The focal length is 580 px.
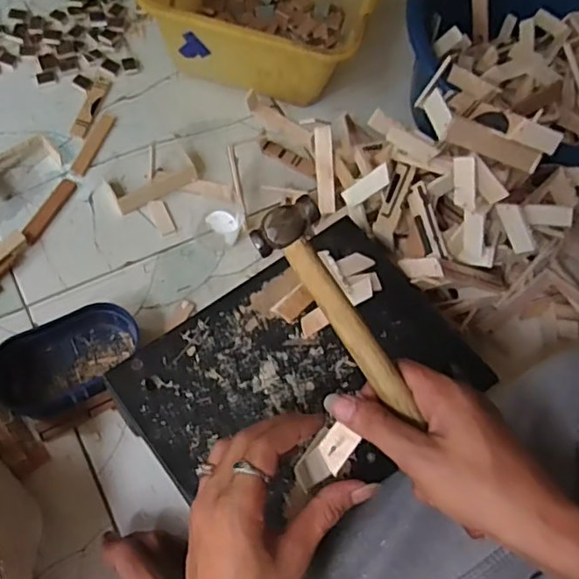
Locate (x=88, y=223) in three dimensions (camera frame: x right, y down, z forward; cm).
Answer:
(-24.3, -7.7, 66.6)

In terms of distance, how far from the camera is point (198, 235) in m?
0.681

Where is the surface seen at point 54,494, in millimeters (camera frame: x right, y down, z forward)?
(-237, 206, 535)

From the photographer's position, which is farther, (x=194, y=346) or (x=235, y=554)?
(x=194, y=346)

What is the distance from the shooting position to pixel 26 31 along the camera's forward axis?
2.500 feet

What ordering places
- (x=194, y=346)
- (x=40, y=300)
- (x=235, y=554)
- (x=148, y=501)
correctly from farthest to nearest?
(x=40, y=300)
(x=148, y=501)
(x=194, y=346)
(x=235, y=554)

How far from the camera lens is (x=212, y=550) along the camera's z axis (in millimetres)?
323

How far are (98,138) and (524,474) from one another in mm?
613

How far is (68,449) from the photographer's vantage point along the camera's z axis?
0.553 m

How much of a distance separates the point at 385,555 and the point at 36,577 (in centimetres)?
32.1

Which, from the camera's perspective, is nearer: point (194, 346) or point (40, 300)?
point (194, 346)

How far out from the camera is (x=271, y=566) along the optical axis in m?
0.325

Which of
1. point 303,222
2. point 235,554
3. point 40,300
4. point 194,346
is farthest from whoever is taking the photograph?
point 40,300

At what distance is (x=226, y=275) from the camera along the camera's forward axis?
0.664 m

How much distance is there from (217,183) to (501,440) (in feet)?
1.571

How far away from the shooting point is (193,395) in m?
0.468

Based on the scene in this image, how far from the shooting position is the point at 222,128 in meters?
0.754

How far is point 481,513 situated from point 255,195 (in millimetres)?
470

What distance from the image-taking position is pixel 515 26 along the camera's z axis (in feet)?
2.604

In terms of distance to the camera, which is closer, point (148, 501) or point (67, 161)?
point (148, 501)

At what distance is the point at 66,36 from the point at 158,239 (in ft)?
1.080

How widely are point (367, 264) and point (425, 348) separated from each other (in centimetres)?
9.0

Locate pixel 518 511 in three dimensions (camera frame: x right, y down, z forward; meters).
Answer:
(0.119, 0.119, 0.316)
